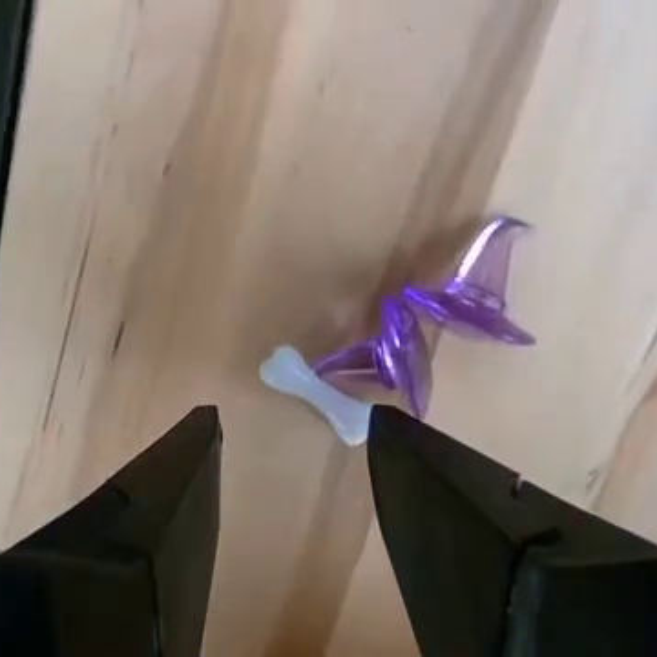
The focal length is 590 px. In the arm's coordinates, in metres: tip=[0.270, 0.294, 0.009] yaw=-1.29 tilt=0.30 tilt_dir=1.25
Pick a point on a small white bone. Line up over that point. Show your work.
Small white bone: at (291, 376)
Spot straight below the gripper: (313, 407)
Gap right in the picture ≈ -0.005 m
Gap up in the picture ≈ 0.006 m
Picture right, in the arm's axes = (cos(yaw), sin(yaw)) = (cos(-1.29), sin(-1.29)) = (0.277, -0.961)
Picture up, in the arm's axes = (-sin(yaw), cos(yaw)) = (0.961, 0.277)
Move = gap right × picture right + gap up × picture up = -0.005 × (0.277, -0.961) + 0.006 × (0.961, 0.277) = (0.004, 0.006) m
New position = tip + move = (0.270, 0.294) + (0.004, 0.006) = (0.274, 0.300) m
Distance to move = √(0.004² + 0.006²) = 0.007 m
Lined up already (within 0.02 m)? 0.007 < 0.02, so yes
